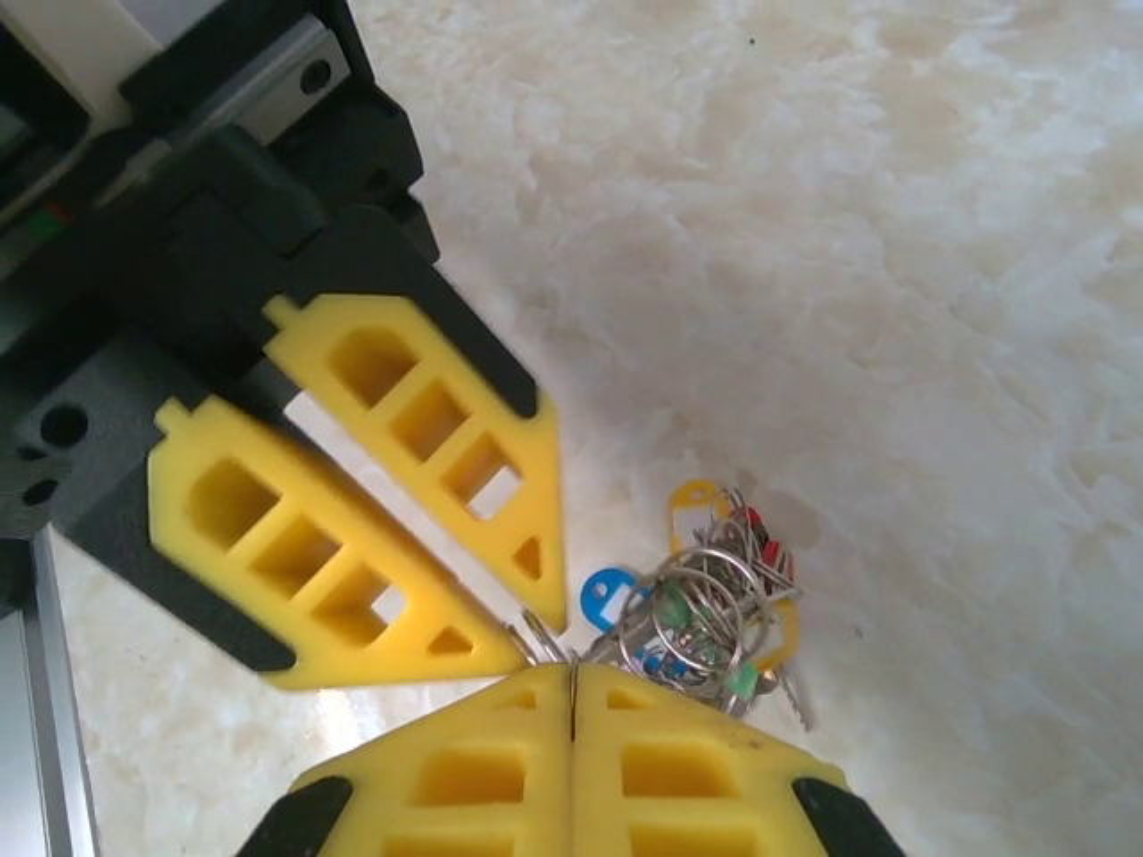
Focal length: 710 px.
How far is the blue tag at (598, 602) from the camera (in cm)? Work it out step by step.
True span ≈ 2.2 cm
Endpoints: (589, 622), (616, 568)
Apparent span = √((616 − 589)² + (622 − 568)²) = 60 px
Distance from the camera = focal length × true span ÷ apparent span = 710 × 2.2 ÷ 60 = 26.0 cm
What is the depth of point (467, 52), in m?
0.444
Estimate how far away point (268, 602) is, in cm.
9.9
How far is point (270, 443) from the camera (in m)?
0.098
